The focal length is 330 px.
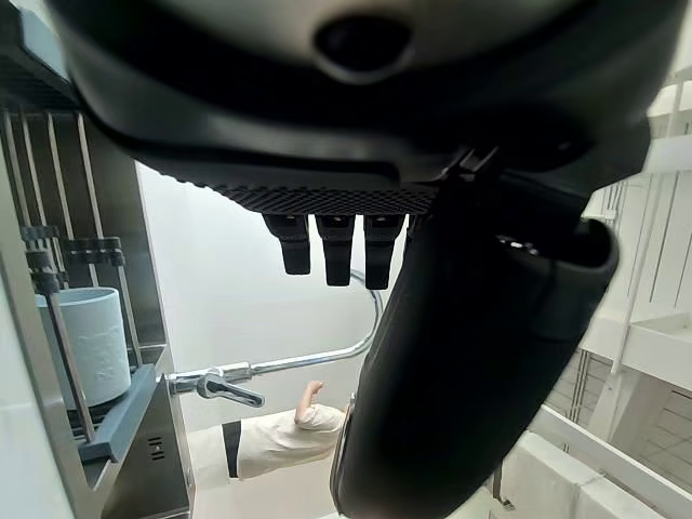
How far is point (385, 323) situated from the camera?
0.264 ft

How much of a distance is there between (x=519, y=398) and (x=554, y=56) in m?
0.061

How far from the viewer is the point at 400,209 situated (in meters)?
0.083

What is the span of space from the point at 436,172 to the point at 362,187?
16 millimetres

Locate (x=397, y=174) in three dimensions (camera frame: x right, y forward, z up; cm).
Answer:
(0.7, 6.2, 1.9)

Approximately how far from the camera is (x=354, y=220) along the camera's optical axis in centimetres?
12.9

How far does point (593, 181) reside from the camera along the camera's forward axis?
0.197 feet

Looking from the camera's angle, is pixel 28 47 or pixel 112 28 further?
pixel 28 47

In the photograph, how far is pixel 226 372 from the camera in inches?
18.57

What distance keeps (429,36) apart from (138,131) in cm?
4.7

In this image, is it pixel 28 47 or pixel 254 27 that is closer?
pixel 254 27

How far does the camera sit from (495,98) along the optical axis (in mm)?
47

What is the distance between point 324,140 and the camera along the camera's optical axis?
0.179ft

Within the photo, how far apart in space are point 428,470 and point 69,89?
14.97 inches

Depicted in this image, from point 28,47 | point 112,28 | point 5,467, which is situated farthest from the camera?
point 28,47

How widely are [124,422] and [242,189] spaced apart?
0.283 meters

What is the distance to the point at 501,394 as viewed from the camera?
68 mm

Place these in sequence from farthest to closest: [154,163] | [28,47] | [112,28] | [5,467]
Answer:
[28,47], [5,467], [154,163], [112,28]

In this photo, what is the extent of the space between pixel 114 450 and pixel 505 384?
0.926ft

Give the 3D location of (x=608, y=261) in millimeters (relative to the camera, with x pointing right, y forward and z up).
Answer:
(46, 61, 2)

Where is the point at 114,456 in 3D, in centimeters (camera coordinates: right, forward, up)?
(-17.5, 23.2, -13.0)

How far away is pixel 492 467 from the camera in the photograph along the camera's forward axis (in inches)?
3.09
